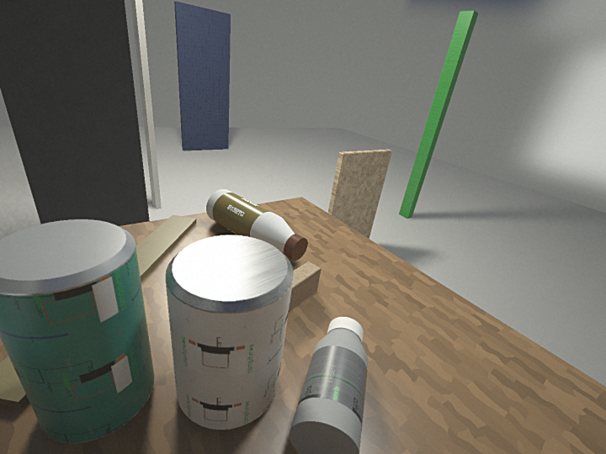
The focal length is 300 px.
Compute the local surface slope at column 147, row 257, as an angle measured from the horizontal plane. 0°
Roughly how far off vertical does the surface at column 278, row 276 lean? 90°
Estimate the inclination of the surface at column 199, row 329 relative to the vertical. 0°
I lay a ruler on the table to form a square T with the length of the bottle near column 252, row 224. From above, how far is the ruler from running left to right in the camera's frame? 54°
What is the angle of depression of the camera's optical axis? 27°
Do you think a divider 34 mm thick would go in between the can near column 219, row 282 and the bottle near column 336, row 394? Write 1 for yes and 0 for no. 0
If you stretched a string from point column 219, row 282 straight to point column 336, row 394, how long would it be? 101 mm
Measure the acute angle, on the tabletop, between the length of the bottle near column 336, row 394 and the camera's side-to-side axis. 75°
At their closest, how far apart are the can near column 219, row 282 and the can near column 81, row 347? 16 mm
